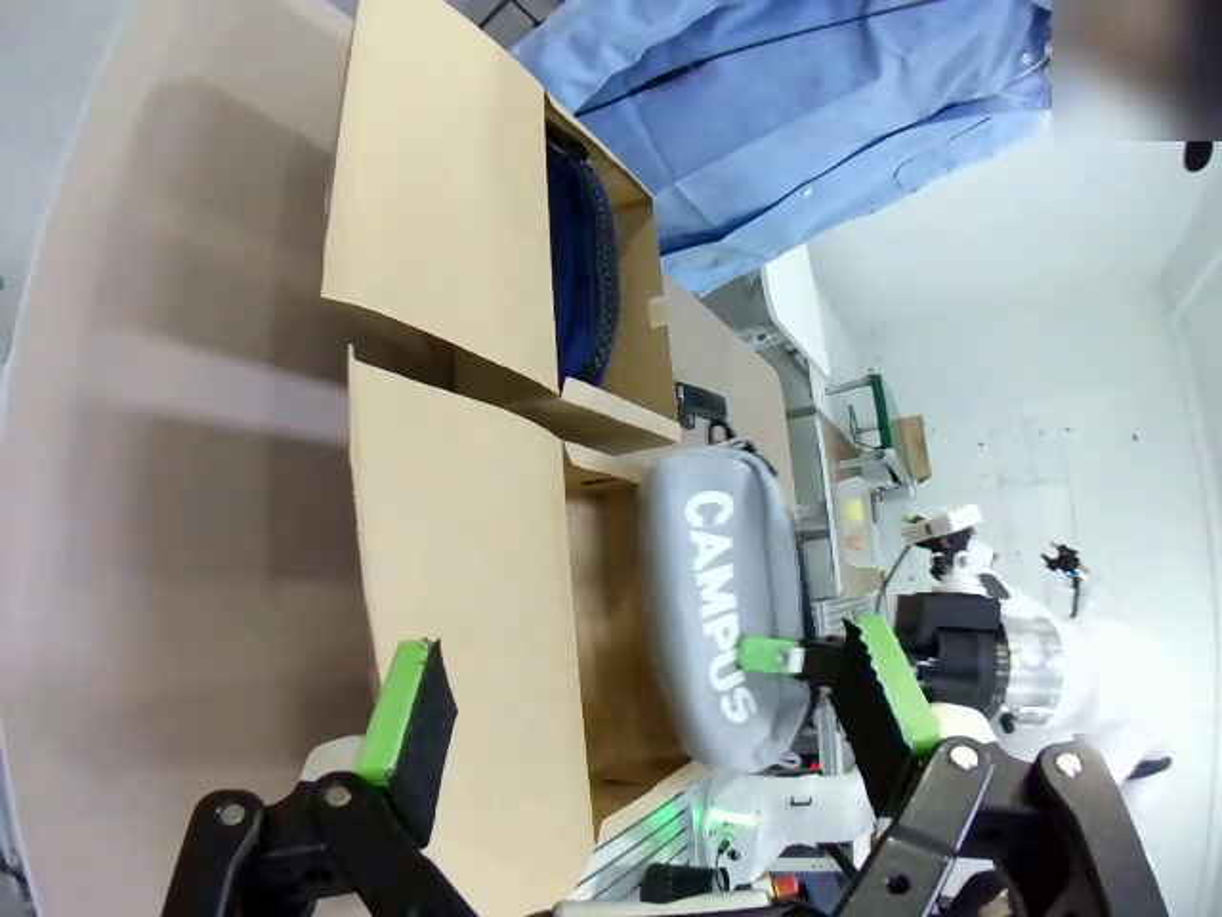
[request] how long the grey pouch @ x=718, y=543 in real life
Roughly is fine.
[reply] About 0.21 m.
[request] depth from camera for the grey pouch @ x=718, y=543
Roughly is fine.
[reply] About 0.42 m.
